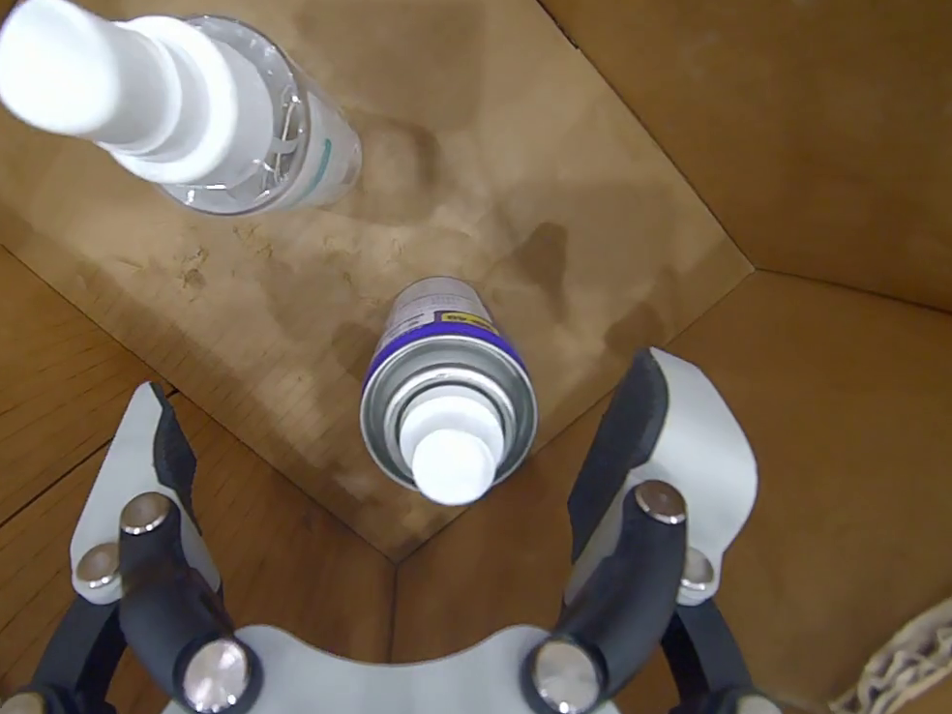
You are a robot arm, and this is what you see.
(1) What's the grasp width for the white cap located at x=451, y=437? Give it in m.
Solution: around 0.024 m
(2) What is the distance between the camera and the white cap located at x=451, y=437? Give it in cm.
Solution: around 10.7 cm
